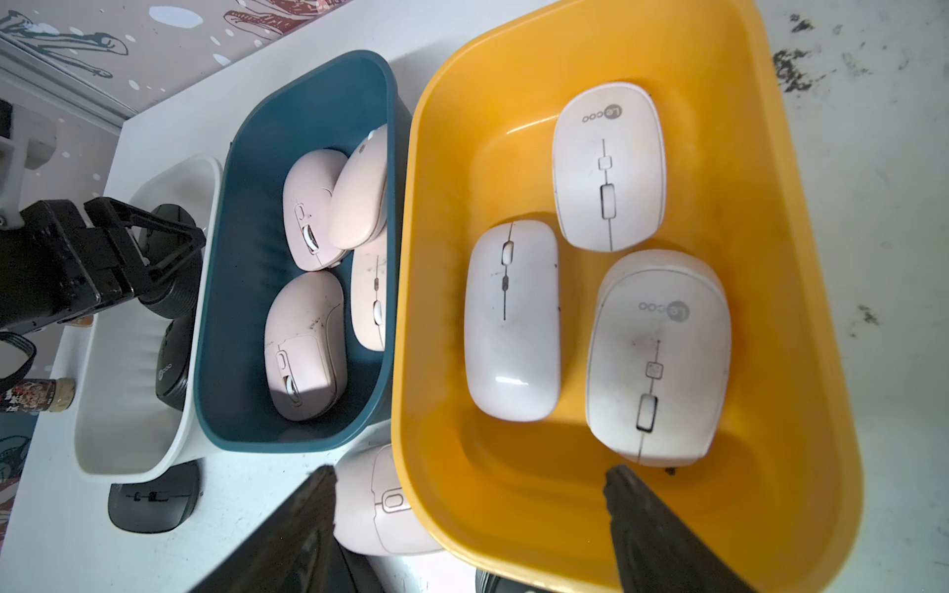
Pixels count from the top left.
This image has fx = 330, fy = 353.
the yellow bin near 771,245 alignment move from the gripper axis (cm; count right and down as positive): (11.4, -4.6)
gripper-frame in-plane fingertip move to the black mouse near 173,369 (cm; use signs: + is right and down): (-26.6, 10.0)
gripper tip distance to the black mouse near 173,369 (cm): 33.1
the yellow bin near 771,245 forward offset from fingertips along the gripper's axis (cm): 6.0
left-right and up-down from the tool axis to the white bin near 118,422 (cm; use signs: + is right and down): (-31.9, 14.2)
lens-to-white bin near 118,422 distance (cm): 29.8
